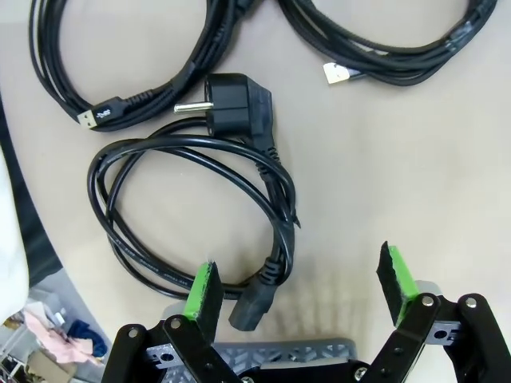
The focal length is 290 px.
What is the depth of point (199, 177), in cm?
19.8
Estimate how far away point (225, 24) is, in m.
0.145
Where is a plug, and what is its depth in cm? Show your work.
Pixel: (238, 107)
Edge pixels: (221, 137), (241, 74)
Span in pixels = √((241 - 221)² + (137 - 74)²) = 66 px
True span ≈ 3.6 cm
Distance from the camera = focal length · true span / span in pixels = 290 · 3.6 / 66 = 15.8 cm
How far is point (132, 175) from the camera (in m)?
0.204
